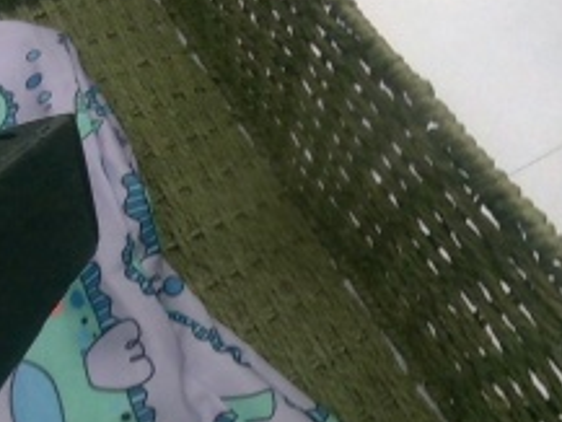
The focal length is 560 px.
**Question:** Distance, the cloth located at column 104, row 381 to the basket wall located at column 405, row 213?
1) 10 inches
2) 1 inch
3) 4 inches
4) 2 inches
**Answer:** 3)

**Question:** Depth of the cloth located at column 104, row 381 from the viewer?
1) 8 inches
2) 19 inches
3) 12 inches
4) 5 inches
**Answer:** 1)

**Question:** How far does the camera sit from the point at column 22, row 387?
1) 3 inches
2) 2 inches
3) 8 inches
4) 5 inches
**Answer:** 3)

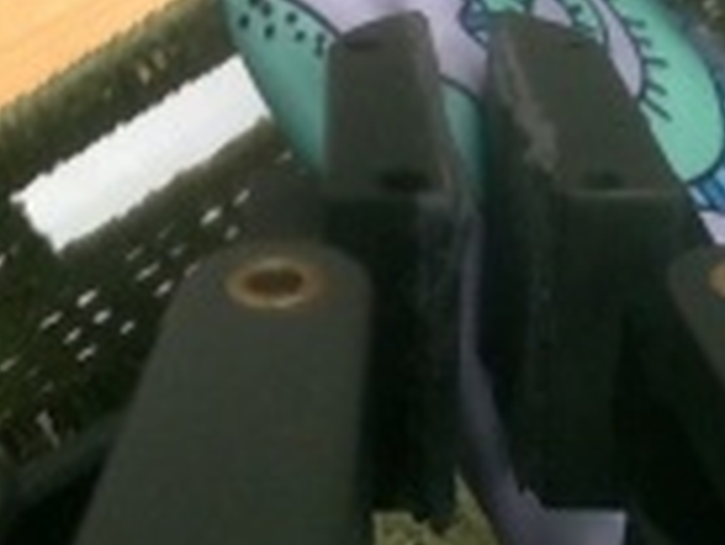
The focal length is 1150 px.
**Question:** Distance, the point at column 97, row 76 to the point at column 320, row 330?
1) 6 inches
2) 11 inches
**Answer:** 1)

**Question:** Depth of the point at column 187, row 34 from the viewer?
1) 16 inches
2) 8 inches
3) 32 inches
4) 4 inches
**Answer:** 2)

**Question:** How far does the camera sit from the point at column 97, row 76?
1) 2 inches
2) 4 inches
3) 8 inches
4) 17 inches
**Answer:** 3)

